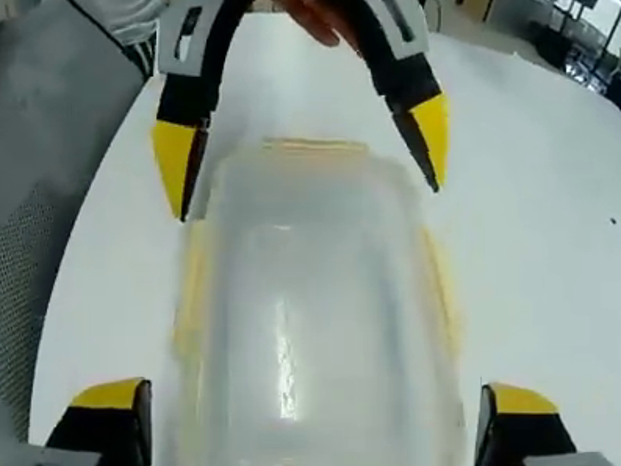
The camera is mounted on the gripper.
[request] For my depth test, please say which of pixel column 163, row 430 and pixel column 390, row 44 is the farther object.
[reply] Pixel column 163, row 430.
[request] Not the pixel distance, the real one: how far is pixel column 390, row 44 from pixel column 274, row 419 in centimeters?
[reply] 19.9 cm.
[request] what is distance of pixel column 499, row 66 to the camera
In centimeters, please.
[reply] 52.1 cm.
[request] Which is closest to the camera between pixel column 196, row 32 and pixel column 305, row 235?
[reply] Pixel column 196, row 32.
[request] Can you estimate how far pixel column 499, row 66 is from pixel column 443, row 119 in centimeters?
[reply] 56.4 cm.
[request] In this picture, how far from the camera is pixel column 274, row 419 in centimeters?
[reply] 16.1 cm.
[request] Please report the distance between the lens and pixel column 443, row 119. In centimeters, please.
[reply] 14.4 cm.
